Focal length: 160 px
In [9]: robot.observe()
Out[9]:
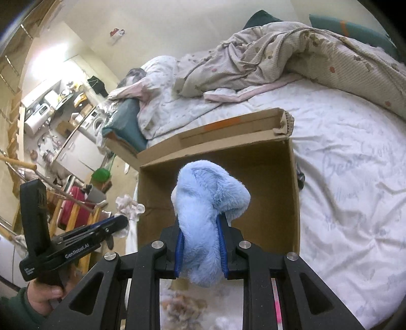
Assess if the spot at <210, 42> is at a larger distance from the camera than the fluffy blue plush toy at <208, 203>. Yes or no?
Yes

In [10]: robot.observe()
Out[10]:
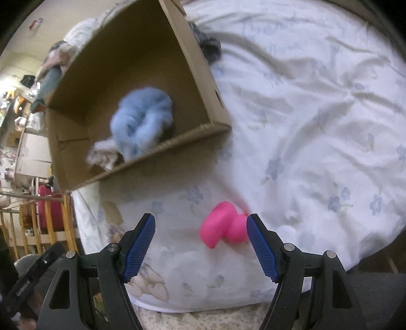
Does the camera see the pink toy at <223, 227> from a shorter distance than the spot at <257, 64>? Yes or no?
Yes

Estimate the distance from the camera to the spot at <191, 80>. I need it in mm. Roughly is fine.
Around 180 millimetres

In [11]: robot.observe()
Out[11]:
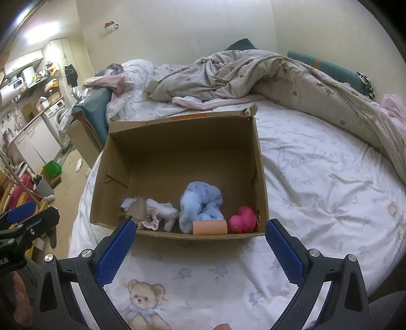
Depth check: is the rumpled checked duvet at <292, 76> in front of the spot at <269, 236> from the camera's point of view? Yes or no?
No

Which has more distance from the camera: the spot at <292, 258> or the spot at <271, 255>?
The spot at <271, 255>

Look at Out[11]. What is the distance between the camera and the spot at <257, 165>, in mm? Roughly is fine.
Around 219 millimetres

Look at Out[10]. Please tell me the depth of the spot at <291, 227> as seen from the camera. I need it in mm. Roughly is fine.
Around 136 millimetres

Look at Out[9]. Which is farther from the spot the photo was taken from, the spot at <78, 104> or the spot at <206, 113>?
The spot at <78, 104>

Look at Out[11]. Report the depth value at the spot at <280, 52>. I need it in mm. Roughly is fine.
Around 1162 millimetres

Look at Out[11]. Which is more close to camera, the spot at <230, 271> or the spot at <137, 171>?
The spot at <230, 271>

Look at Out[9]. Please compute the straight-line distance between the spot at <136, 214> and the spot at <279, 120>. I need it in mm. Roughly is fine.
Around 348 millimetres

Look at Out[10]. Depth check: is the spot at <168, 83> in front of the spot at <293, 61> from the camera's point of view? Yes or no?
No

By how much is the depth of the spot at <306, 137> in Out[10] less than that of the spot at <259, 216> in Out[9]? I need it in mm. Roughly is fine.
133 millimetres

